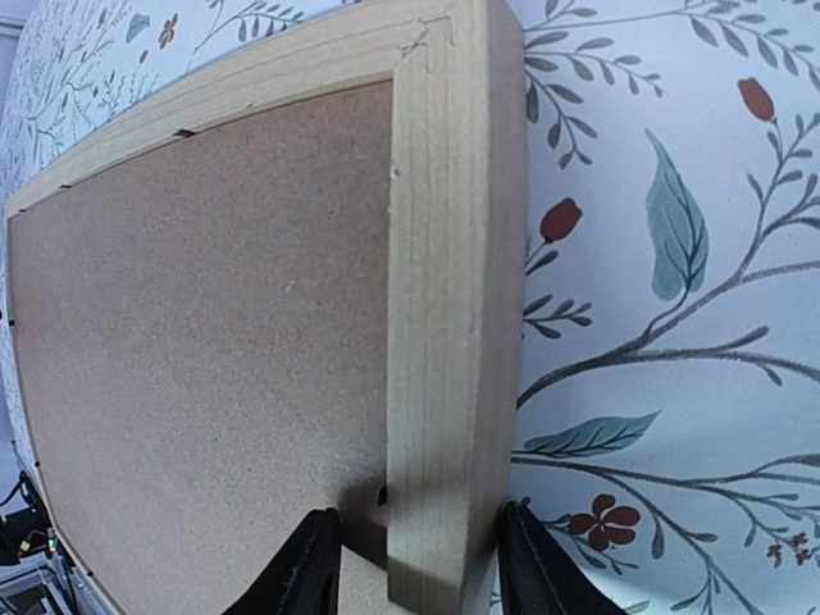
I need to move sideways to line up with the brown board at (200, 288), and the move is 0.06 meters left.
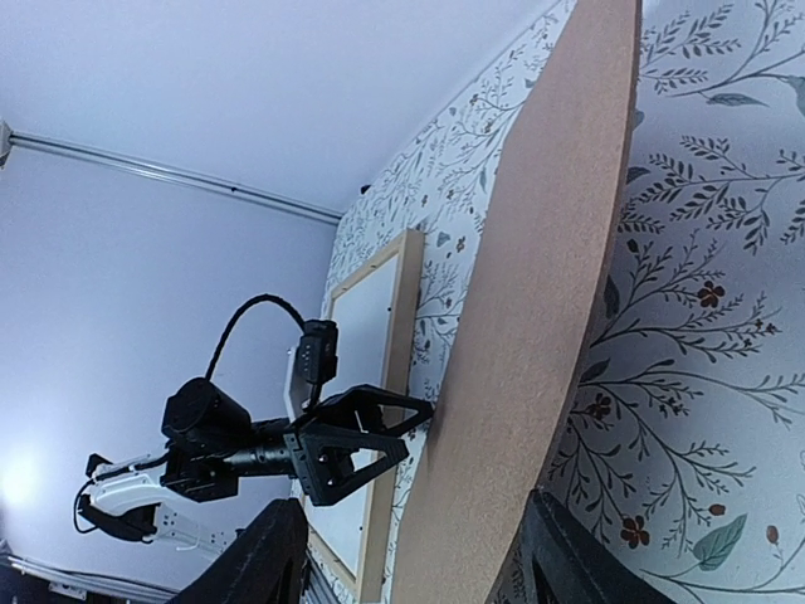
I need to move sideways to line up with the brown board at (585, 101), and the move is 0.06 meters right.
